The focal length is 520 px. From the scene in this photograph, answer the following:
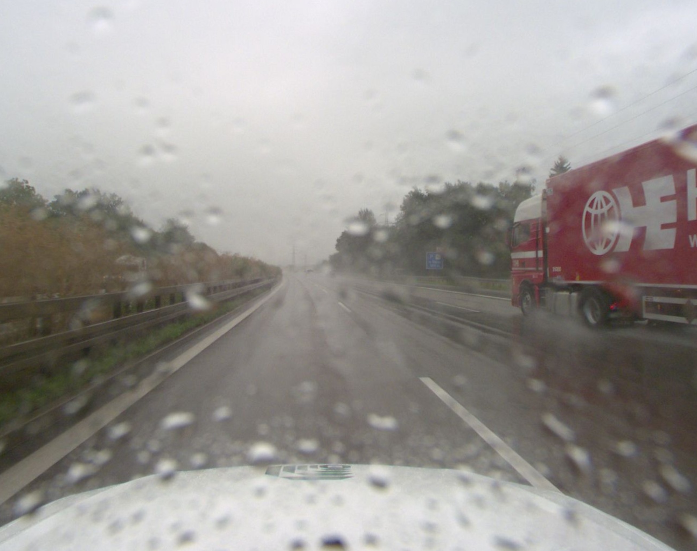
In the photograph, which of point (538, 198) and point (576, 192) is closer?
point (576, 192)

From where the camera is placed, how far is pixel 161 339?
9939mm

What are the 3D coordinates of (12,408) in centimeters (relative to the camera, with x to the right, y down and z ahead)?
(-327, 128, 479)

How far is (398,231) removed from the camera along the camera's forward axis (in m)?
64.3

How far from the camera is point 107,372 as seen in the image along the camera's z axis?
693 cm

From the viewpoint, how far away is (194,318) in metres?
13.7

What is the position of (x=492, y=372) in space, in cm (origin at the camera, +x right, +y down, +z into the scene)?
(203, 137, 781)

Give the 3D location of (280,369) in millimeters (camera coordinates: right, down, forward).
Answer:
(-1093, 1435, 8037)

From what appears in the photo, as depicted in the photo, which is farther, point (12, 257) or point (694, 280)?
point (694, 280)

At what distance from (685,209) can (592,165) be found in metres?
3.33

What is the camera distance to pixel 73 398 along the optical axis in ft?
19.0

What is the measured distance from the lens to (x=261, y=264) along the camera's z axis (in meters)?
44.9

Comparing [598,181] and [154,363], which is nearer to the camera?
[154,363]

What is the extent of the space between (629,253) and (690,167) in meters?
2.28

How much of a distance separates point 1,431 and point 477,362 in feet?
21.8

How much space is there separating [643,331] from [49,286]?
11390 millimetres

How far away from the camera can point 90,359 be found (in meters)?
7.49

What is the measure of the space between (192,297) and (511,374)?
12.0m

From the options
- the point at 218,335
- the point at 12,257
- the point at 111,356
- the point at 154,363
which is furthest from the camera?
the point at 218,335

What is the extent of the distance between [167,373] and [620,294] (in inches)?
378

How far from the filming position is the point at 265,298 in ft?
94.4

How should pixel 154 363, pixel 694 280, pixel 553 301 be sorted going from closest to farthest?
pixel 154 363 < pixel 694 280 < pixel 553 301

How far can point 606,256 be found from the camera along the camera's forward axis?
12.7 m
